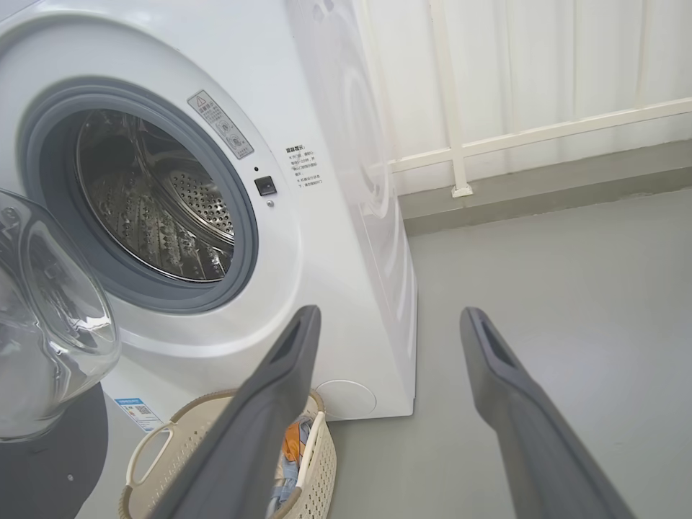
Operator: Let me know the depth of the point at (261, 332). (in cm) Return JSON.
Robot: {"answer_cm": 55.1}
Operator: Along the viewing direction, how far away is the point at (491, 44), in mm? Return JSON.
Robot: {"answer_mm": 972}
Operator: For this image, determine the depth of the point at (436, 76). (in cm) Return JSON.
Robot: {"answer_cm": 103.9}
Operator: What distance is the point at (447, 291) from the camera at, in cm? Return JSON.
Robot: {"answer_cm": 88.6}
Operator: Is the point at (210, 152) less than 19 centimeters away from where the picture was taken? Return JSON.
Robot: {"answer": false}
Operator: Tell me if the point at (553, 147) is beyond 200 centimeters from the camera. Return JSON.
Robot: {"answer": false}
